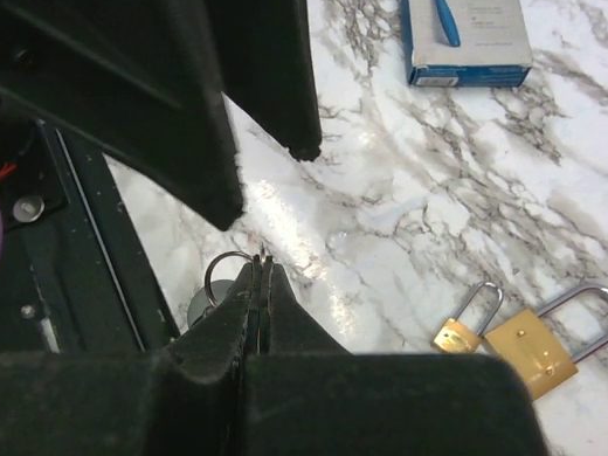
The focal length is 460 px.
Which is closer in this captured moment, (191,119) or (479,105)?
(191,119)

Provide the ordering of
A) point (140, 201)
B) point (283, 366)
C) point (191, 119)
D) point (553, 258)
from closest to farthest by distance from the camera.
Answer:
point (283, 366) → point (191, 119) → point (553, 258) → point (140, 201)

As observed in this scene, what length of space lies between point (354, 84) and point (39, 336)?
383mm

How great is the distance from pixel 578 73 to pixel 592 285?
0.231 meters

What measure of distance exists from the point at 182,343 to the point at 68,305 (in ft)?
1.196

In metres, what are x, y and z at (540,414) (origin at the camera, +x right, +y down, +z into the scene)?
(0.178, 0.140, 0.354)

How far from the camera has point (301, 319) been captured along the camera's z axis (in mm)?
98

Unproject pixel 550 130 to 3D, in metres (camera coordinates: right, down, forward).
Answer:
(0.237, -0.095, 0.449)

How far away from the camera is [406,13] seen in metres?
0.484

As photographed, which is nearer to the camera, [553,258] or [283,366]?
[283,366]

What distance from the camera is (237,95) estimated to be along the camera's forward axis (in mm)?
190

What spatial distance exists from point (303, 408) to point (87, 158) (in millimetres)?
487

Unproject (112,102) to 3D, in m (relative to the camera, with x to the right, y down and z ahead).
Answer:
(-0.053, -0.035, 0.124)

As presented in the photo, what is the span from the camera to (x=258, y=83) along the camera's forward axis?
18.5 centimetres

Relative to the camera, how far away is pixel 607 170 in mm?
430

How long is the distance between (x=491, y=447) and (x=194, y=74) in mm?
105

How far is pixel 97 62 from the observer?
114 millimetres

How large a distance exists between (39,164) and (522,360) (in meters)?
0.472

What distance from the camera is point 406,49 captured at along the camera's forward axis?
47.7 cm

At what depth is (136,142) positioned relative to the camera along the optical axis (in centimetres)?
12.9

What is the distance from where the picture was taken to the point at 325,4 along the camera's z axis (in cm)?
52.4

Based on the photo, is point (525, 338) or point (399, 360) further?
point (525, 338)

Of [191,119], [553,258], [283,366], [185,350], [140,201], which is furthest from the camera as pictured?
[140,201]
